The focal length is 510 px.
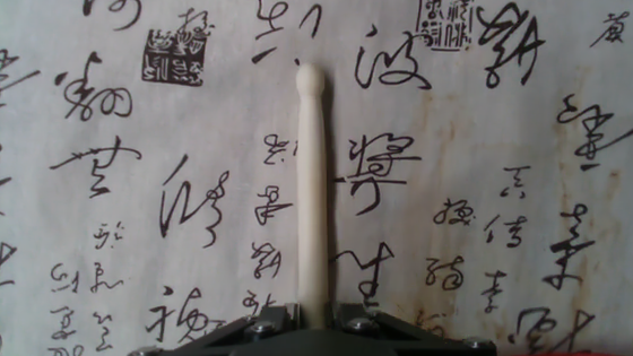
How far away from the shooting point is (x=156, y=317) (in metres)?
0.271

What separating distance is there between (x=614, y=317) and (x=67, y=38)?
0.314 metres

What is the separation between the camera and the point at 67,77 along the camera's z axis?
267 mm

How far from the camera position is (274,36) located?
0.855ft

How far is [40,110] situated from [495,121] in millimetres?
235

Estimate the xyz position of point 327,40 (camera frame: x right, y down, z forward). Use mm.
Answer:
(5, -70, 260)

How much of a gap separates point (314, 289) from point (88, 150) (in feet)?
0.454

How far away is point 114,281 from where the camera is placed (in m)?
0.271

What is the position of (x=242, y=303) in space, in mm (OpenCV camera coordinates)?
(-39, 66, 269)

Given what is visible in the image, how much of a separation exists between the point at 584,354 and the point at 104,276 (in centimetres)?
24.7

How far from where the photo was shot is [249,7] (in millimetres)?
261

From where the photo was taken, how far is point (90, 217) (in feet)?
0.888

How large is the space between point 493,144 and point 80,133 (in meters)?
0.213

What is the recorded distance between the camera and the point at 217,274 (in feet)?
0.881

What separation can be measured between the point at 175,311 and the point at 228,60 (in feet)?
0.439

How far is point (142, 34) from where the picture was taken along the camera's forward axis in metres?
0.265

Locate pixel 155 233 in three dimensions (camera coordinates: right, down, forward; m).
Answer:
(-0.084, 0.029, 0.269)

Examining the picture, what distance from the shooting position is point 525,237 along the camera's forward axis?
26.0 centimetres
